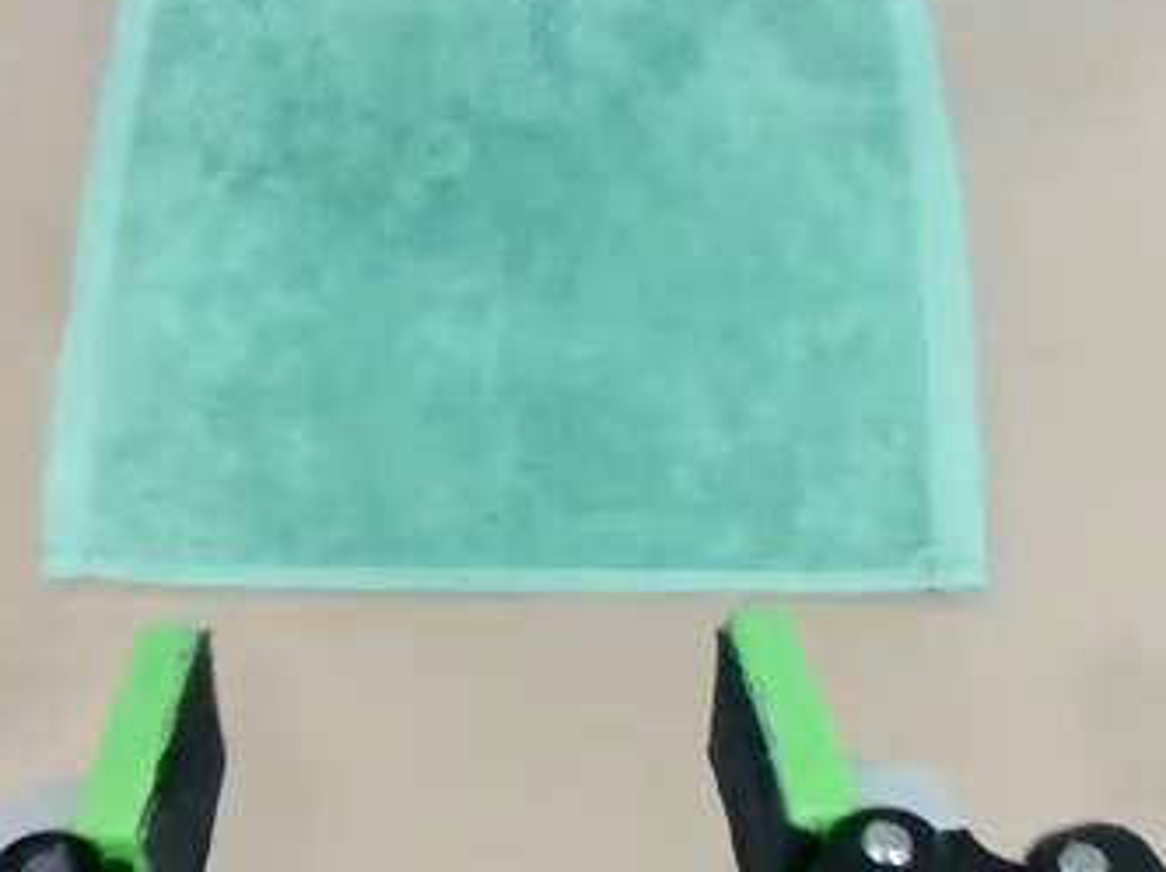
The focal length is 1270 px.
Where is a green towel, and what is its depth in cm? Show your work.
Position in the image: (526, 250)
Endpoints: (89, 194), (957, 194)
Span in the image = 957 - 89 = 868 px
Actual span ~ 34.0 cm
Depth = focal length * actual span / span in the image = 1270 * 34.0 / 868 = 49.7 cm
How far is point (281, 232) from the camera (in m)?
0.48
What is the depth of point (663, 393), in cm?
44.4
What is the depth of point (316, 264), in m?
0.47
